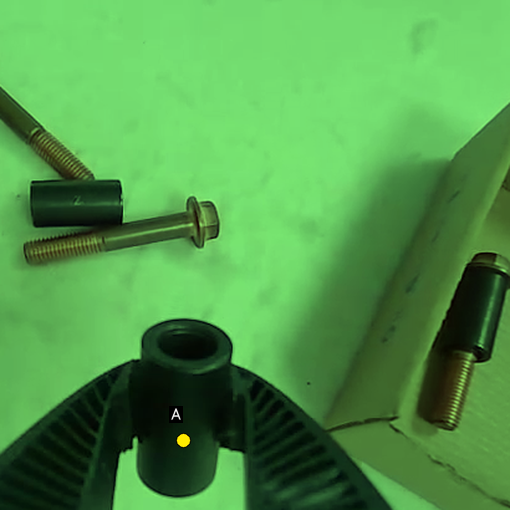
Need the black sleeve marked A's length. around 4.2 centimeters
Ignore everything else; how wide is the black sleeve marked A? around 2.3 centimeters
